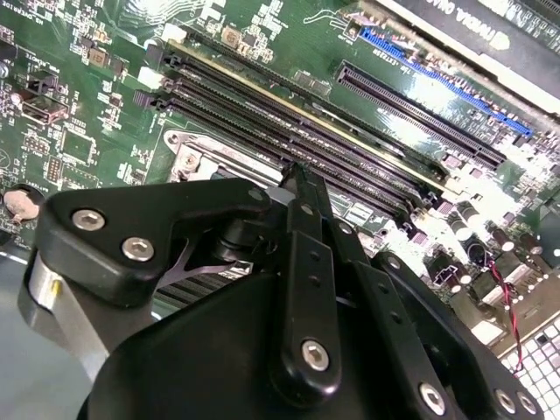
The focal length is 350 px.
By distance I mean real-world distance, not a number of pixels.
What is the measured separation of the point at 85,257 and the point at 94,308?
0.42 inches

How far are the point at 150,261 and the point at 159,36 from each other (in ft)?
0.41

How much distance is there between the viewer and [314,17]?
0.484 ft

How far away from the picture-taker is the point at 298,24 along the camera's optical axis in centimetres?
14.9

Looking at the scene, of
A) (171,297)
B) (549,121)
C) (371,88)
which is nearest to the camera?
(549,121)

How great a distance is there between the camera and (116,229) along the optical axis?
75 millimetres

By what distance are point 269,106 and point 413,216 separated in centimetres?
9.1

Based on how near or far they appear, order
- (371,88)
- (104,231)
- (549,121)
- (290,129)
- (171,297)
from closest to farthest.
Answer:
(104,231), (549,121), (371,88), (290,129), (171,297)

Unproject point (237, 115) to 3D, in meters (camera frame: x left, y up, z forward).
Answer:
(0.020, 0.044, 0.167)

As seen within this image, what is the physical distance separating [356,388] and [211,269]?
0.06 metres

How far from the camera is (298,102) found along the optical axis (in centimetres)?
16.1

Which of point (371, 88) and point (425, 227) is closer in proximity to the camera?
point (371, 88)

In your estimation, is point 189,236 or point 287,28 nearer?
point 189,236

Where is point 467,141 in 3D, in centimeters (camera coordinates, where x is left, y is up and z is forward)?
(-8.7, 3.1, 15.9)

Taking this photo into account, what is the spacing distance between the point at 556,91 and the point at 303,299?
0.284 feet

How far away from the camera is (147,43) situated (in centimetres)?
15.8

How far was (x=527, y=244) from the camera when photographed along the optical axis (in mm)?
189

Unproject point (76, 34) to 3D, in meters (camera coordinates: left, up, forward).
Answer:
(0.093, 0.080, 0.158)

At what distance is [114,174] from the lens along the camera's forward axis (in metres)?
0.19

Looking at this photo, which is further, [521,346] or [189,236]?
[521,346]

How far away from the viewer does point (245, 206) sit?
4.21 inches

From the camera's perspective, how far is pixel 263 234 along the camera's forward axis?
11.3 cm

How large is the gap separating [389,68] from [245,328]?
134mm
